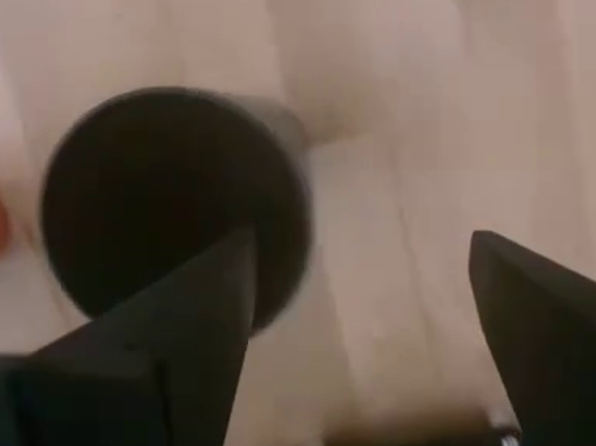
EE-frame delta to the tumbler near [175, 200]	Left: 2.0 in, up: 0.1 in, forward: 1.2 in
